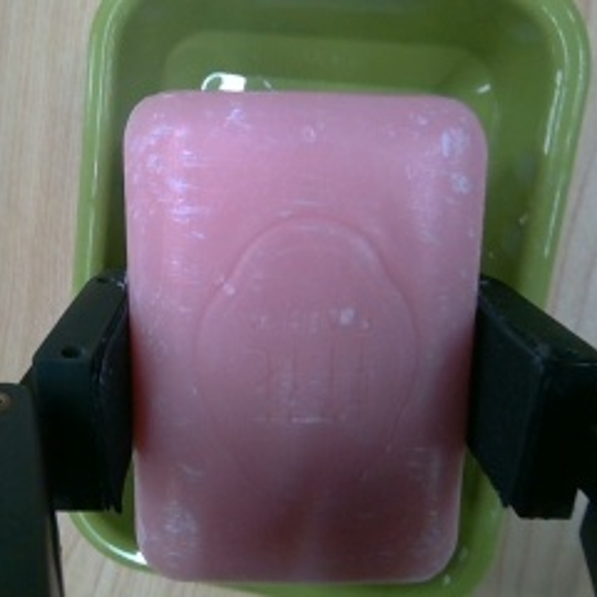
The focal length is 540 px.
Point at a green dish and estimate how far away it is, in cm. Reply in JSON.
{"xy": [555, 88], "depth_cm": 9.5}
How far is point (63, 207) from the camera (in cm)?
15.0
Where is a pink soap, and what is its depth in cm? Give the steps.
Position in the image: (304, 337)
Edges: (130, 337), (471, 337)
Span in the image = 471 - 130 = 341 px
Actual span ~ 4.8 cm
Depth = focal length * actual span / span in the image = 540 * 4.8 / 341 = 7.6 cm
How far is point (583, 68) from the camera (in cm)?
9.5
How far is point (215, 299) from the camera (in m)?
0.072
